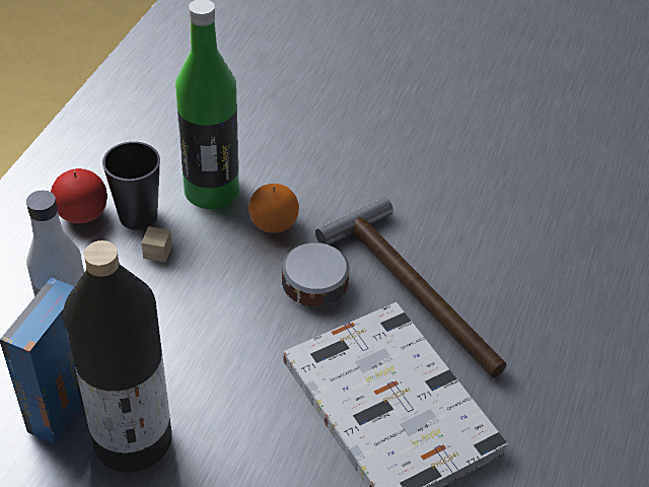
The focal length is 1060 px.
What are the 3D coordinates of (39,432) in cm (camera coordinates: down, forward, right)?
(21.0, 118.6, -31.7)

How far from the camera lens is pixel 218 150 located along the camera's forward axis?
1372 millimetres

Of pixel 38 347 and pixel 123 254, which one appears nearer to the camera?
pixel 38 347

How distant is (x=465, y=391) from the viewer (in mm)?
1235

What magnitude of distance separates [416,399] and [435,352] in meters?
0.073

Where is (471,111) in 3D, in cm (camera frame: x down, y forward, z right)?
(-20.0, 160.7, 22.2)

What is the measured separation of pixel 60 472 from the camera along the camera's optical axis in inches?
45.96

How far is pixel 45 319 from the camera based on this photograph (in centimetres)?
109.2

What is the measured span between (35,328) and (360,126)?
65.3cm

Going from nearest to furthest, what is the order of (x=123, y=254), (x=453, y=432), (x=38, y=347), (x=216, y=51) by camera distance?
(x=38, y=347)
(x=453, y=432)
(x=216, y=51)
(x=123, y=254)

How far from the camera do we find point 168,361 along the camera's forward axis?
1.273 metres

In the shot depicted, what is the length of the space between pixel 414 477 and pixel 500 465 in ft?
0.352

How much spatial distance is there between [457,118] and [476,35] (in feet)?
0.704

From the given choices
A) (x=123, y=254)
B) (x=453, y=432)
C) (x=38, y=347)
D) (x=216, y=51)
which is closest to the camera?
(x=38, y=347)

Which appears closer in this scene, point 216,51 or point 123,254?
point 216,51

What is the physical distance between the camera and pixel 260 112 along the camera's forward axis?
1586 mm

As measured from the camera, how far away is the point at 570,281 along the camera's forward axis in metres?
1.384

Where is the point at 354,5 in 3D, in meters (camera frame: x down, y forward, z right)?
(-0.398, 1.779, 0.050)

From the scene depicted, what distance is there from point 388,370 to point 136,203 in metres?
0.394

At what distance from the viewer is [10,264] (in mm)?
1366

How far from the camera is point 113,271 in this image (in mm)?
975

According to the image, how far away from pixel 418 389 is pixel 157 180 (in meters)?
0.431
